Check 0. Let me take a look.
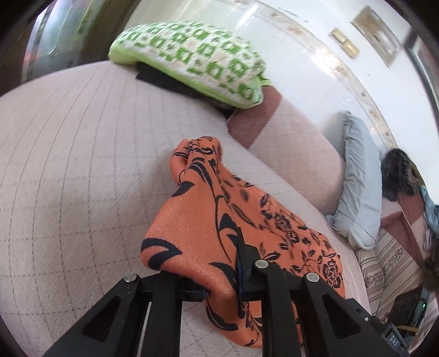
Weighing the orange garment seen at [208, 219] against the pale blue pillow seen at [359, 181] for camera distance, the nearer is the orange garment.
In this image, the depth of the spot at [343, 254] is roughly 42.7cm.
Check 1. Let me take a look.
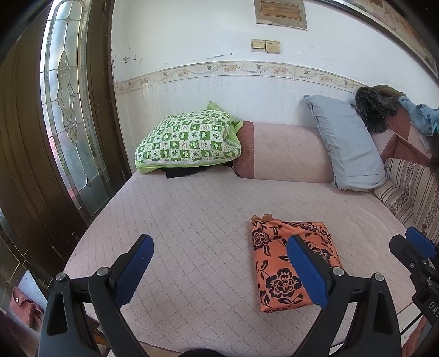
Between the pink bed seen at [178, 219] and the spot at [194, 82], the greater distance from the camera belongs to the spot at [194, 82].
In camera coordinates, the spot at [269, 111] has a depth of 94.1cm.
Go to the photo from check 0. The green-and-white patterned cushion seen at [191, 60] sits 37.0cm from the camera.
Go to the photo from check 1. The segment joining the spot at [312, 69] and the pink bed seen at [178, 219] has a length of 112.4cm.
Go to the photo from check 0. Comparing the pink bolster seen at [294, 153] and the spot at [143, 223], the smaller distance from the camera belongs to the spot at [143, 223].
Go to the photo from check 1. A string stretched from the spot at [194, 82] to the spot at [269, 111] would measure 50.7cm.
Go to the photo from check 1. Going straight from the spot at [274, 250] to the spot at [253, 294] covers 11.8cm.
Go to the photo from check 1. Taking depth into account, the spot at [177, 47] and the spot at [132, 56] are 36.3cm apart.
